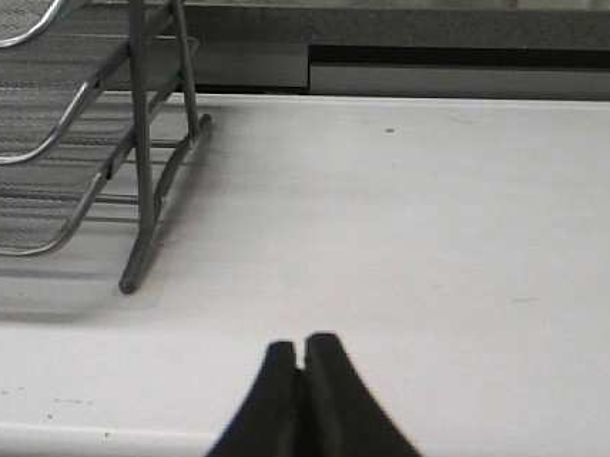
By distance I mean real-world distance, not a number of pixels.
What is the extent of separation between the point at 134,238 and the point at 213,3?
1.078ft

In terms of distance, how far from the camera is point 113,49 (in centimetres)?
42.8

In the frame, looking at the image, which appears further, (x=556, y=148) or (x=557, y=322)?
(x=556, y=148)

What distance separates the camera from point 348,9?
2.310 ft

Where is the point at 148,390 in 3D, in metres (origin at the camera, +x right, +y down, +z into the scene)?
(-0.081, 0.084, 0.367)

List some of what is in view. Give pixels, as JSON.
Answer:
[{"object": "rack", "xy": [147, 88]}]

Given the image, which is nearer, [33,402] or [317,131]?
[33,402]

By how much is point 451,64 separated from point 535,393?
0.447m

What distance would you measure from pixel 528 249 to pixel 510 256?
0.054 feet

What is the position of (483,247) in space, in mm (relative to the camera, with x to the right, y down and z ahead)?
(124, 13, 488)

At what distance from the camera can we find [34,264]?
1.519 feet

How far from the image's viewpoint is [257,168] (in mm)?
593

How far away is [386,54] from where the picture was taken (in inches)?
28.83

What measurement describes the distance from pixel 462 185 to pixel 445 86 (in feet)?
0.671

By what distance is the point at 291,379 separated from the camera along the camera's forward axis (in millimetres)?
97

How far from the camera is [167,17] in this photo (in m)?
0.552

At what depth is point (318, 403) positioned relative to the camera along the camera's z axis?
0.296 ft

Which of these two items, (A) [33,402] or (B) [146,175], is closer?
(A) [33,402]
